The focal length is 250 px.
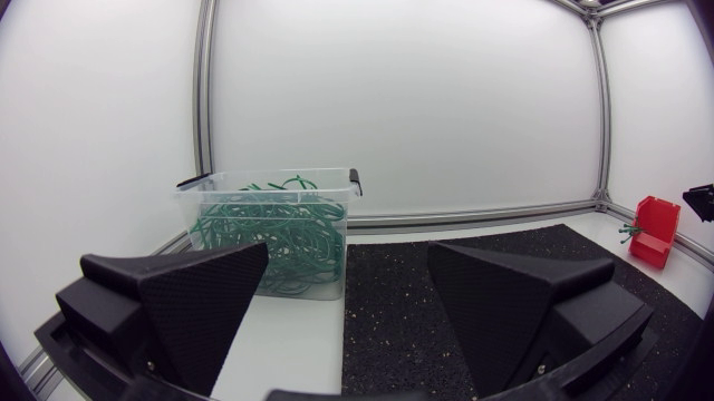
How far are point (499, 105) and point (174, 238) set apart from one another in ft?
2.89

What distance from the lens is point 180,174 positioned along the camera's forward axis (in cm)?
50.7

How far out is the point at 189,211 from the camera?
31.8 cm

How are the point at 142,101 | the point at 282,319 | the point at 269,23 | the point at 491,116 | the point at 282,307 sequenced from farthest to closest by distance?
the point at 491,116
the point at 269,23
the point at 142,101
the point at 282,307
the point at 282,319

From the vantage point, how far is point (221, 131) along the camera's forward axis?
609 mm

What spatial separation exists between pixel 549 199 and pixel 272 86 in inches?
35.50

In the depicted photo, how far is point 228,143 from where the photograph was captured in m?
0.61

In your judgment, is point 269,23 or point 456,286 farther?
point 269,23

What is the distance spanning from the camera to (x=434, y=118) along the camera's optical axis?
0.60m

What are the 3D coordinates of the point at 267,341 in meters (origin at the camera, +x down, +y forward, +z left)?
(0.198, 0.257, 0.098)

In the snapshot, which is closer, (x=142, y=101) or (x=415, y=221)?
(x=142, y=101)

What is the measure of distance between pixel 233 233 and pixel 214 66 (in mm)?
503

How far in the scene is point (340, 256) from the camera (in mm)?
333

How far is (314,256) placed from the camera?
1.081 ft

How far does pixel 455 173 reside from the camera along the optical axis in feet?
2.04

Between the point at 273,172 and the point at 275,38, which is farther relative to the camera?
the point at 275,38

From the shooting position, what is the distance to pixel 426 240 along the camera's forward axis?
54.4 centimetres

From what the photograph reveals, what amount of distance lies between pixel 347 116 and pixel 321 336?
1.582 ft

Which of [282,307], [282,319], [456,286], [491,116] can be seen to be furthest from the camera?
[491,116]

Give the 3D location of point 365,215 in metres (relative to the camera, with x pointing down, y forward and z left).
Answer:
(0.086, 0.637, -0.048)

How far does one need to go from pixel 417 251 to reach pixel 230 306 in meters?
0.45

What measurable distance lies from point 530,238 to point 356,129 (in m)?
0.50

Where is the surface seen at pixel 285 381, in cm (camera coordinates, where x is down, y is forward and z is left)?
(20.8, 19.7, 6.4)
